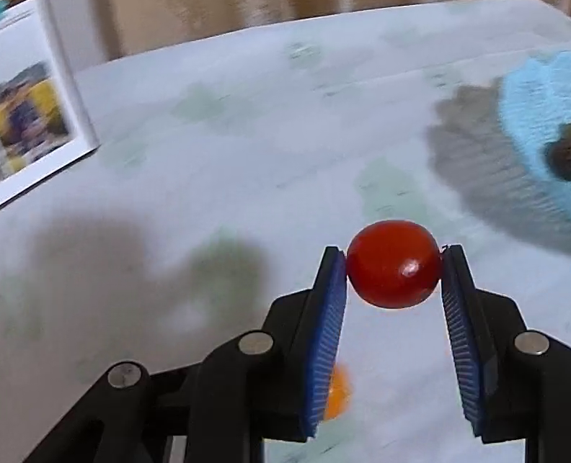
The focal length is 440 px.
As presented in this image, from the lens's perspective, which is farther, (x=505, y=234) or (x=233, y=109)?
(x=233, y=109)

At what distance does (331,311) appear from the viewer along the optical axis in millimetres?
103

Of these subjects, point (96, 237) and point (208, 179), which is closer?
point (96, 237)

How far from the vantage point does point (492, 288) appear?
0.770 ft

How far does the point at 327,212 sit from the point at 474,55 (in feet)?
0.851

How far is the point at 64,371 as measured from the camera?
0.233 meters

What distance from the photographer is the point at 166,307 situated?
0.257m

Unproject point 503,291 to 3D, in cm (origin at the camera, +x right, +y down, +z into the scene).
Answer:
(12.3, 3.9, 23.2)

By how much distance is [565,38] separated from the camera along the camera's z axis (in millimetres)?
420

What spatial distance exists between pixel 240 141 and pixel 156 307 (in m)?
0.151

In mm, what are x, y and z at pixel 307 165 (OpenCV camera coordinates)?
(16, -48, 321)

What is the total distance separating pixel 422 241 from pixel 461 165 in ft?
0.679

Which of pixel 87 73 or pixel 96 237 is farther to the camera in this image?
pixel 87 73

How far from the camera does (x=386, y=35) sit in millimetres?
435

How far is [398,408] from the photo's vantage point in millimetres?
202

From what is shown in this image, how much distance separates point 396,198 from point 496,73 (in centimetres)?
20.1

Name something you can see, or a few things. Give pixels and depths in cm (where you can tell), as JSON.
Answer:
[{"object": "small orange", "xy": [339, 392]}, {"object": "table", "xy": [224, 160], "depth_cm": 33.3}, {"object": "red tomato", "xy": [392, 261], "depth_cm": 12.0}, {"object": "light blue lattice basket", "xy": [548, 96], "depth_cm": 30.3}]

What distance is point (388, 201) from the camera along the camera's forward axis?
0.948 feet
